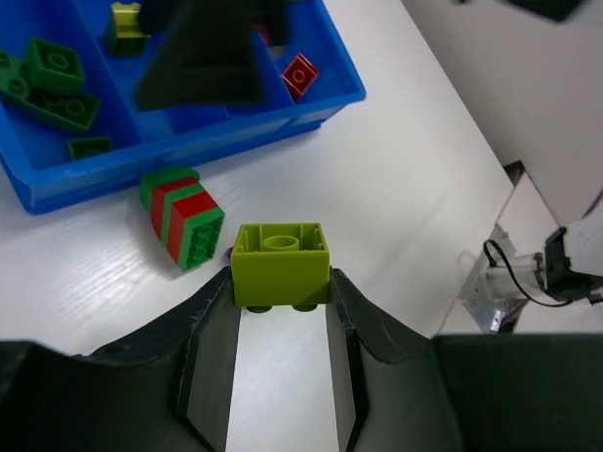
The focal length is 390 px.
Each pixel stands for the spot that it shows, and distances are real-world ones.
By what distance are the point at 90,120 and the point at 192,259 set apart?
0.141 metres

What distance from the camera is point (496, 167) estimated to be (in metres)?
0.746

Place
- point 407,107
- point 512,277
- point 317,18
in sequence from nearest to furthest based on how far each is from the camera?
point 317,18 → point 512,277 → point 407,107

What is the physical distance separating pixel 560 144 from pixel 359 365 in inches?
33.16

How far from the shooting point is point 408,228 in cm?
54.7

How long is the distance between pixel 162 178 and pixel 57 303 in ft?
0.409

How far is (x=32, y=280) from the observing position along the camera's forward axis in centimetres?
28.5

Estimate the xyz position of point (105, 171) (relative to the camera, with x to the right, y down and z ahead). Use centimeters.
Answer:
(-14.3, -4.0, 28.0)

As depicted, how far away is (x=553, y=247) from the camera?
530 millimetres

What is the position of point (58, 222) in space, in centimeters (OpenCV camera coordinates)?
(-19.4, -0.3, 30.5)

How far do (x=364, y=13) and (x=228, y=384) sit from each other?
2.164ft

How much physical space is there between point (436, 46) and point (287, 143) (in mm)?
489

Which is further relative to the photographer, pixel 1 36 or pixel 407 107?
pixel 407 107

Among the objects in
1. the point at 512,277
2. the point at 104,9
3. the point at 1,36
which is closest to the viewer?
the point at 1,36

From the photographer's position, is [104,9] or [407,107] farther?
[407,107]

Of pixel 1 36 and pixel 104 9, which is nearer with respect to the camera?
pixel 1 36

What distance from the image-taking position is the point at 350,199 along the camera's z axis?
496mm

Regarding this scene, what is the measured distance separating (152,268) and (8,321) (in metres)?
0.107

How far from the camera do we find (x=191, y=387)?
0.079m

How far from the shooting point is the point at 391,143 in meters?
0.577

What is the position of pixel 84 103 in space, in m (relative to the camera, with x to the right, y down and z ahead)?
(-0.180, -0.101, 0.317)

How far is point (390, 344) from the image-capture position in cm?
7.4

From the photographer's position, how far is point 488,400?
0.030 m
